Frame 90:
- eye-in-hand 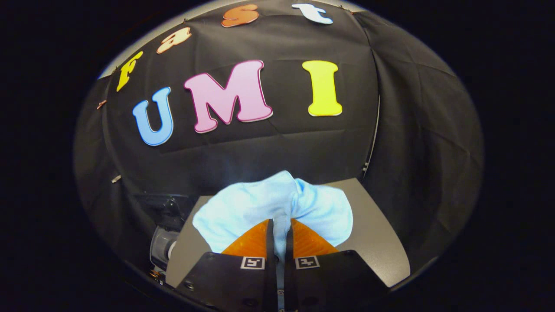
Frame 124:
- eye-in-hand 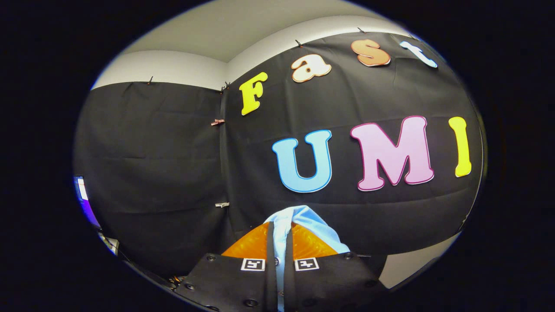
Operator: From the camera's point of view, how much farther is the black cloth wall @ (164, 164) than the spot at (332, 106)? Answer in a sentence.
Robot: The range offset of the black cloth wall @ (164, 164) beyond the spot at (332, 106) is 3.6 in.
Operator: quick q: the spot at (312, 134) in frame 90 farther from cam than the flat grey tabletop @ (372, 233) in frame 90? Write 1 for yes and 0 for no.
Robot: 1
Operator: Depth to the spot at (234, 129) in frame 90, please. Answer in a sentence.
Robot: Looking through the camera, the spot at (234, 129) in frame 90 is about 22.4 in away.
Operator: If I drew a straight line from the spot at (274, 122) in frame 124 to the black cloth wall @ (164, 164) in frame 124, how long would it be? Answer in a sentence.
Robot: The distance of the spot at (274, 122) in frame 124 from the black cloth wall @ (164, 164) in frame 124 is about 30.6 in.
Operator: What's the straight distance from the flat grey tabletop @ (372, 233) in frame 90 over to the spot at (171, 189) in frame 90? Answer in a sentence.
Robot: The flat grey tabletop @ (372, 233) in frame 90 and the spot at (171, 189) in frame 90 sit about 37.9 in from each other.
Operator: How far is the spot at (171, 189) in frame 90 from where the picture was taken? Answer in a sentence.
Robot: The depth at the spot at (171, 189) in frame 90 is 26.0 in.
